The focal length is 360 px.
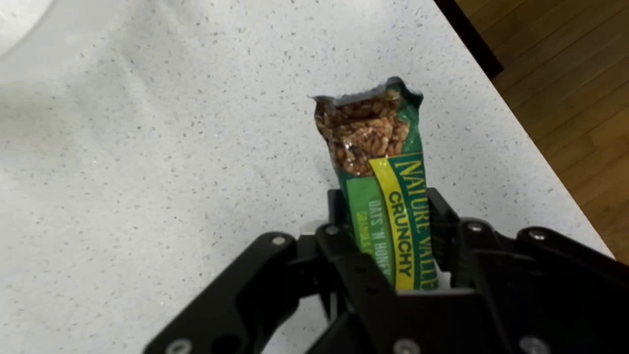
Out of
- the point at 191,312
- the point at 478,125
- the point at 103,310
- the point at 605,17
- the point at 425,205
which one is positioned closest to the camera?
the point at 191,312

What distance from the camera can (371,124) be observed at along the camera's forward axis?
153mm

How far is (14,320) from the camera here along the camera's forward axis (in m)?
0.29

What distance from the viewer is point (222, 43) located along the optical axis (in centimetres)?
25.3

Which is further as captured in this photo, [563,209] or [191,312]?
[563,209]

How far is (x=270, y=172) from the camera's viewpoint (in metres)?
0.26

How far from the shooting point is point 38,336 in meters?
0.29

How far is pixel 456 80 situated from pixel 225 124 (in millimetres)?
164

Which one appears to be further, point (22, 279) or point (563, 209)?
point (22, 279)

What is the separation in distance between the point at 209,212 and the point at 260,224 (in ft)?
0.13

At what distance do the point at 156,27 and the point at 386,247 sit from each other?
8.78 inches

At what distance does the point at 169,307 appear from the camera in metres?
0.28

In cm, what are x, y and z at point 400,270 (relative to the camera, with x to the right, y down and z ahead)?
(3.5, 3.9, 15.1)

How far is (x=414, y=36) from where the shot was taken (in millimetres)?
242

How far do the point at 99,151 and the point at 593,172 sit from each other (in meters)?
1.22

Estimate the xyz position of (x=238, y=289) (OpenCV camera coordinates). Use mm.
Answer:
(-21, 30, 97)

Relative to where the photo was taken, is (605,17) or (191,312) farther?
(605,17)

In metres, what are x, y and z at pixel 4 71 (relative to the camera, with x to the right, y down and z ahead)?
(-0.220, -0.075, 0.254)

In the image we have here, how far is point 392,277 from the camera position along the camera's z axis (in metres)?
0.15

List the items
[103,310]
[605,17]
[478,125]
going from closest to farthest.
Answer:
[478,125], [103,310], [605,17]

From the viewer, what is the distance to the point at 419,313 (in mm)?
88

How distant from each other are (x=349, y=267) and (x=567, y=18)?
1.23m

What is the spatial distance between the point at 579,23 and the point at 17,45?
49.23 inches
